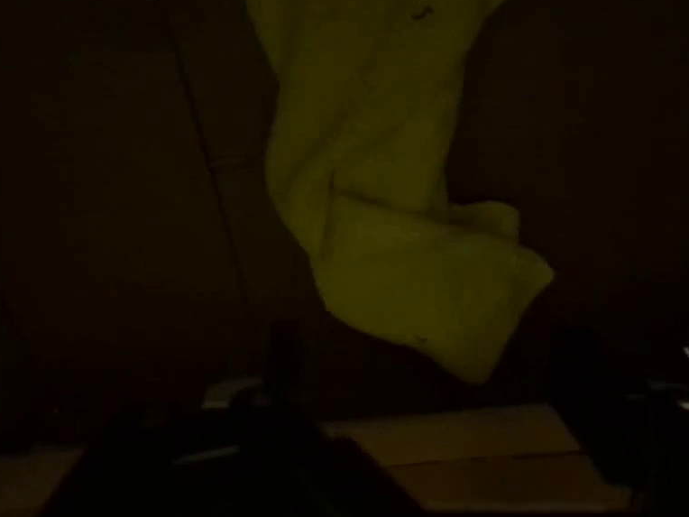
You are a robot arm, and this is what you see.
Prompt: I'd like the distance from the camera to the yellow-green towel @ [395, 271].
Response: About 37.5 centimetres

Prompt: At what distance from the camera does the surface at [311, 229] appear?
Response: About 36.2 centimetres

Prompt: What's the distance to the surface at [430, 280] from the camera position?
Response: About 38.2 centimetres

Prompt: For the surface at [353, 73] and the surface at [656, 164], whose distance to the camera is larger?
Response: The surface at [656, 164]

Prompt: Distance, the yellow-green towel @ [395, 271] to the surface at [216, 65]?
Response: About 15.2 centimetres

